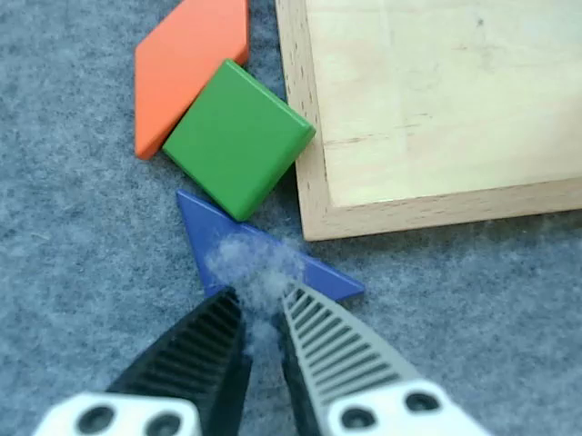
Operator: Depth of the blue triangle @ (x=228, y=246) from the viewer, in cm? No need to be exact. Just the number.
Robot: 12
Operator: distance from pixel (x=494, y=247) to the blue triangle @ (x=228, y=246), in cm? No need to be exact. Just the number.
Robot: 8
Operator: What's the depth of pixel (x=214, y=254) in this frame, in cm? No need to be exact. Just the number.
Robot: 12
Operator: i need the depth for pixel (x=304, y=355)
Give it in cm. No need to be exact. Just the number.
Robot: 9
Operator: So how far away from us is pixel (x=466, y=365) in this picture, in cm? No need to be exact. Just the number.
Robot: 13
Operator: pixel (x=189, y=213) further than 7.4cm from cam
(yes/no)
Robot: yes
